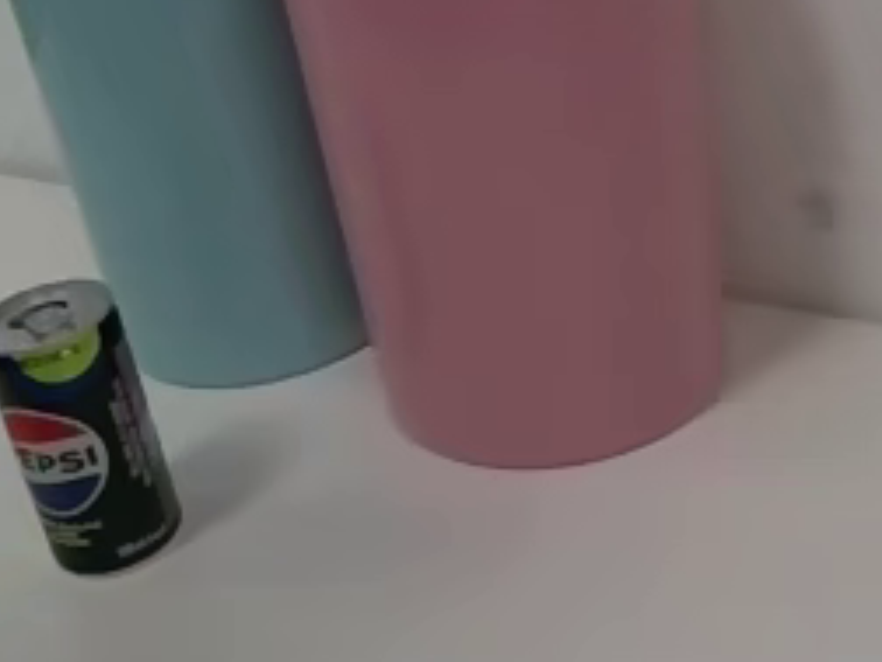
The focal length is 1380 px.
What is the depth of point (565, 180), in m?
0.492
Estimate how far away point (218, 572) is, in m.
0.518
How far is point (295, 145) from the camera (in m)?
0.601
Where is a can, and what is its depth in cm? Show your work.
Position in the image: (71, 397)
Endpoints: (33, 287), (126, 566)
Span in pixels = sqrt((126 - 33)^2 + (566 - 287)^2) = 294 px
Actual span: about 11.2 cm
Depth = focal length * actual span / span in pixels = 1380 * 11.2 / 294 = 52.6 cm
